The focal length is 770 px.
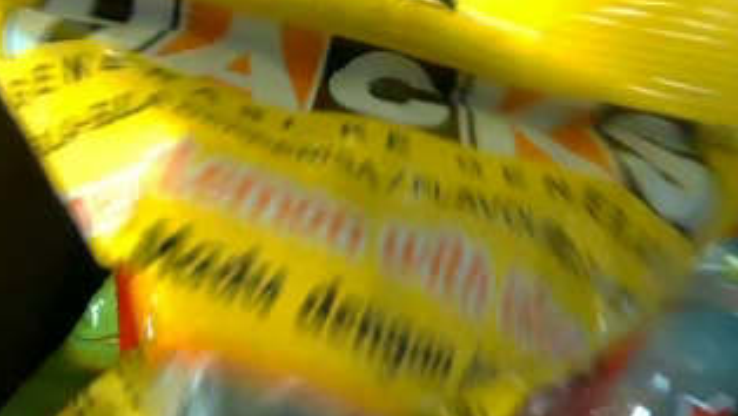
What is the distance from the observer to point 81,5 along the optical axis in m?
0.096

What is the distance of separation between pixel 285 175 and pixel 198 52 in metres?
0.019

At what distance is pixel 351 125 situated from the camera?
0.099 metres

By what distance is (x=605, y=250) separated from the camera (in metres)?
0.101

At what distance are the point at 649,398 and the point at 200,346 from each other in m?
0.094

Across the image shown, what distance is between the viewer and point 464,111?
3.98 inches

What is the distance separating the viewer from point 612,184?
0.101 meters

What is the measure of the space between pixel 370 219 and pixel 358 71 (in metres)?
0.019

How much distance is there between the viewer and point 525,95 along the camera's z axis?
10.2 centimetres

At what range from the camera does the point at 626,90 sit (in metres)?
0.098

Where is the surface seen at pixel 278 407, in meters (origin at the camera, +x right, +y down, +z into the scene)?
(-0.012, 0.026, 0.097)

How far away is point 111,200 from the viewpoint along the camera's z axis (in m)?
0.098

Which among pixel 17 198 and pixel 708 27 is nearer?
pixel 708 27

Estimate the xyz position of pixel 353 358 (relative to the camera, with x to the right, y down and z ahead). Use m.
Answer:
(-0.002, 0.019, 0.097)

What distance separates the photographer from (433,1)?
93mm

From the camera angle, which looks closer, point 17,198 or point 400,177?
point 400,177

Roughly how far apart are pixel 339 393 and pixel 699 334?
0.081m

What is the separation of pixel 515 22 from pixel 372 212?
0.029 meters

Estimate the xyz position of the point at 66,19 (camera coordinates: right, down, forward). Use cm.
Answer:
(-3.8, -2.4, 9.6)

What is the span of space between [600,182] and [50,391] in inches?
5.17
